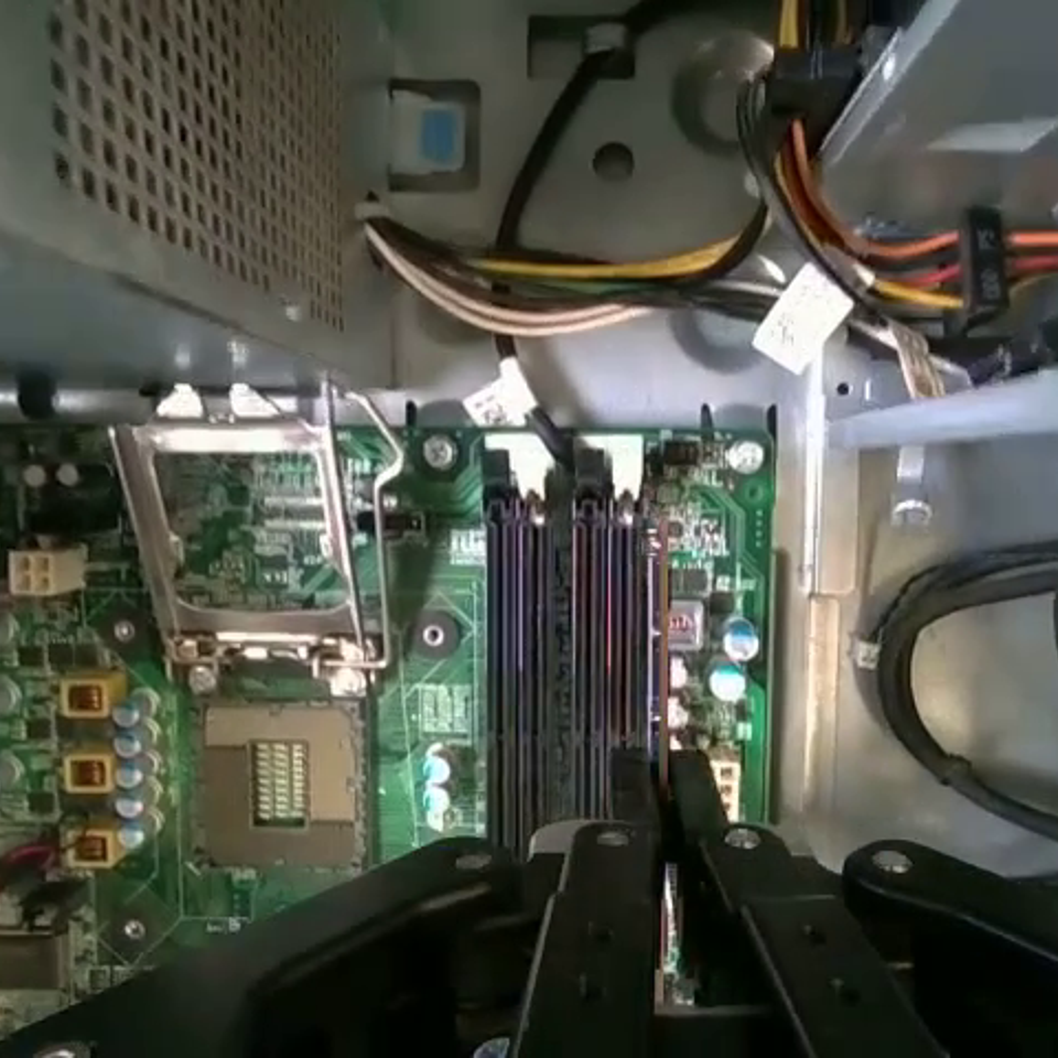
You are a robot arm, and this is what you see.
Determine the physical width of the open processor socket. ~0.038 meters
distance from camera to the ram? ~0.199 meters
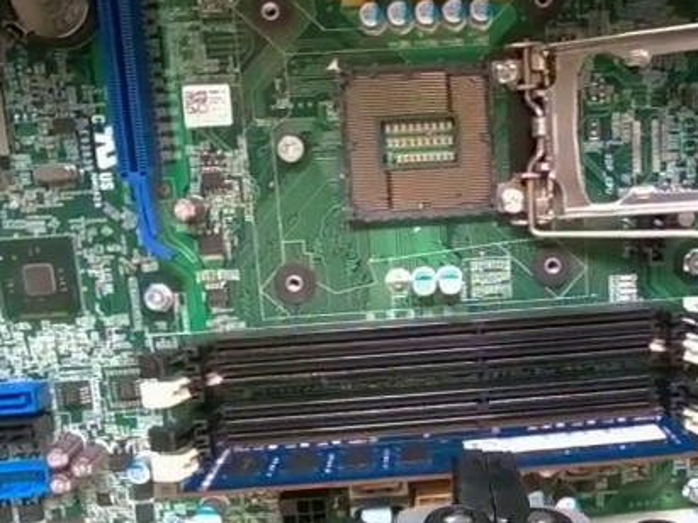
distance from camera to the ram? ~0.178 meters
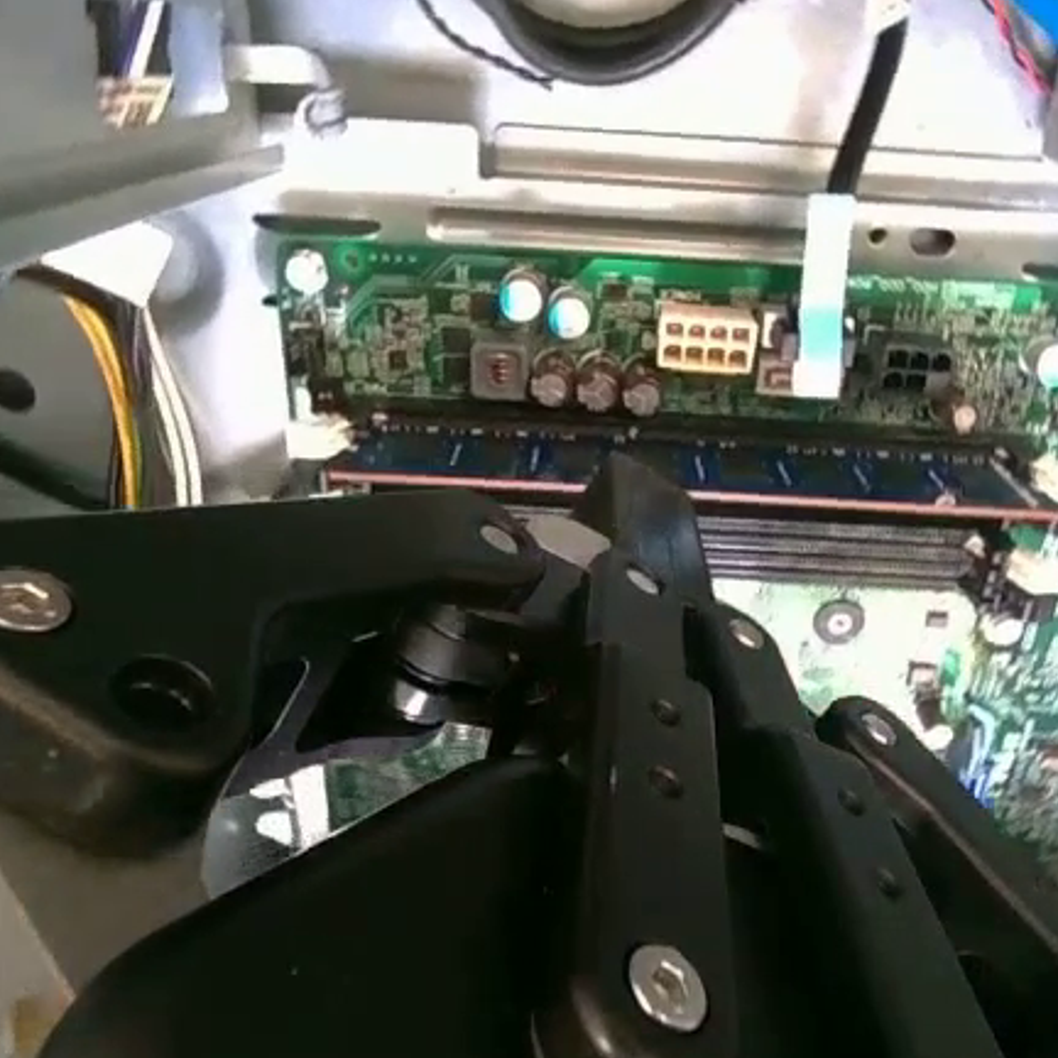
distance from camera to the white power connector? ~0.185 meters
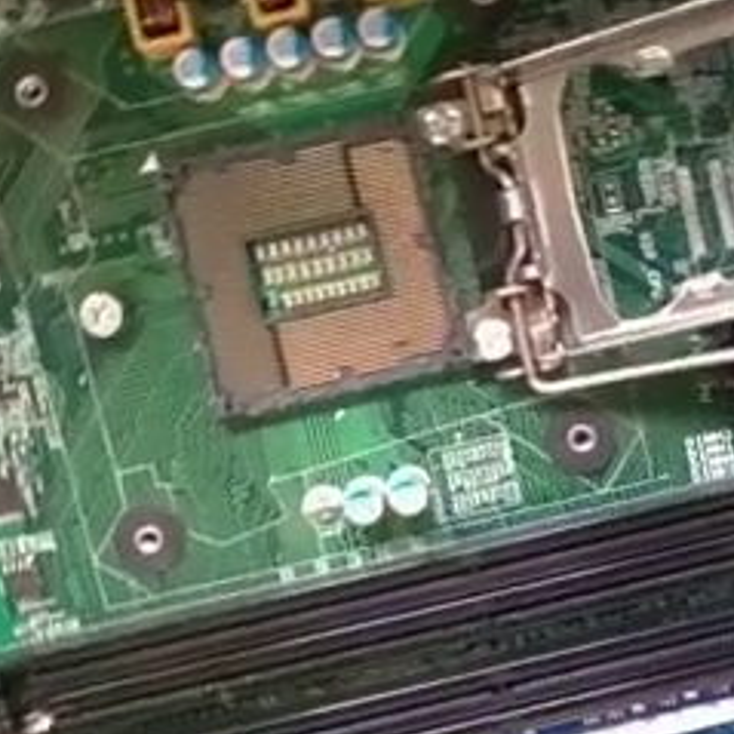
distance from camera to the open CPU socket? ~0.199 meters
